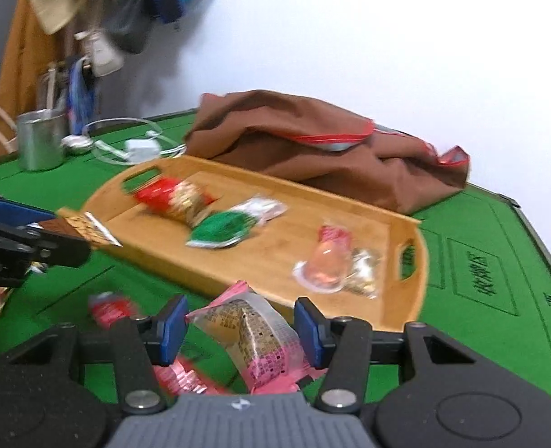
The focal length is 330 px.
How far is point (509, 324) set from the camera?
1.003 ft

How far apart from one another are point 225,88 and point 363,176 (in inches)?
27.78

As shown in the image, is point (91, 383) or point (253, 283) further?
point (253, 283)

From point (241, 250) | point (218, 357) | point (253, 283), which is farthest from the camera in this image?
point (241, 250)

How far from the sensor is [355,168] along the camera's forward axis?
0.45 m

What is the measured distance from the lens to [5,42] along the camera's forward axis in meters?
0.81

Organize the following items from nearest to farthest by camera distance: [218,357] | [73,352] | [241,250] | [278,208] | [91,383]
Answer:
[73,352] < [91,383] < [218,357] < [241,250] < [278,208]

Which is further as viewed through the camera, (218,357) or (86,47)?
(86,47)

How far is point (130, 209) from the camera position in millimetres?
372

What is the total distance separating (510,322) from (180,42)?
1.15 meters

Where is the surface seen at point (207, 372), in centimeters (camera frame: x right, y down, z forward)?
(-4.5, 10.2, 21.2)

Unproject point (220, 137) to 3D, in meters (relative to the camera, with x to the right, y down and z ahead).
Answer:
(-0.081, -0.130, 0.491)

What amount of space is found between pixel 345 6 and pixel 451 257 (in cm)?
71.8

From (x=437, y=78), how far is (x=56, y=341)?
3.042 ft

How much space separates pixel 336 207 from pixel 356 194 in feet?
0.11

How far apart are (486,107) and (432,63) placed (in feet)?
0.60

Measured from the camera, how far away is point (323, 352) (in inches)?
3.64

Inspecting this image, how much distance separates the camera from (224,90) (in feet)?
3.26

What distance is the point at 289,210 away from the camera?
0.44 meters

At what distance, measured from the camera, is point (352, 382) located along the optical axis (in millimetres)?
64

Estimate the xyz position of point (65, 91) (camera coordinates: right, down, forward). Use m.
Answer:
(-0.626, -0.405, 0.816)

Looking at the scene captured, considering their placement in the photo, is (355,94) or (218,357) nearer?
(218,357)

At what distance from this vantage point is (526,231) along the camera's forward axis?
58.5 cm
